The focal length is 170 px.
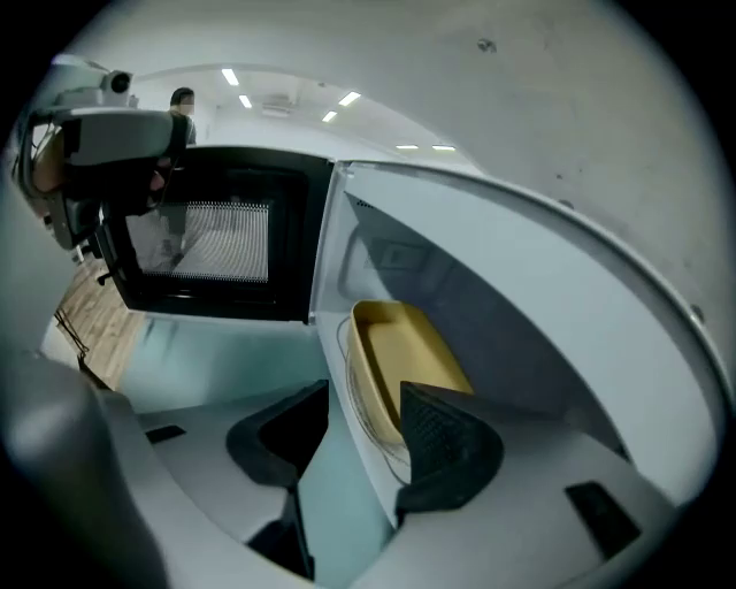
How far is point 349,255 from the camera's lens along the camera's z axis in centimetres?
22.5

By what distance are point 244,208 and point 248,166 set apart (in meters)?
0.049

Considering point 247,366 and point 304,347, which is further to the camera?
point 304,347

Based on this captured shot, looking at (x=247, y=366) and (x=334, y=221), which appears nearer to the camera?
(x=334, y=221)

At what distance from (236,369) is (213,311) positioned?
104 mm

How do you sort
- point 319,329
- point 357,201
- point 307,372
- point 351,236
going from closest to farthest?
point 357,201 → point 351,236 → point 307,372 → point 319,329

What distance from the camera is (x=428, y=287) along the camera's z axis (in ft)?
1.168

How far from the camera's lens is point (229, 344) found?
22.0 cm

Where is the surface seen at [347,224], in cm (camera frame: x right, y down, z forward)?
(-2.0, -8.2, 18.9)

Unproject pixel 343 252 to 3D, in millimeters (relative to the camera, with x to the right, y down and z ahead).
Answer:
(-28, -56, 215)

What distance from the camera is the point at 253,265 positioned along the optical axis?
21.1 cm

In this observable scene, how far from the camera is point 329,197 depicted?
167 millimetres

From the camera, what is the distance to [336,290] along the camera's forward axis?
256 mm

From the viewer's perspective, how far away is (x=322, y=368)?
0.246 metres

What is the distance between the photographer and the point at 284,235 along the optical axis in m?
0.193

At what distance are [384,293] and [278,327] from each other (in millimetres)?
197

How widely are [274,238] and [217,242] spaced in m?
0.078
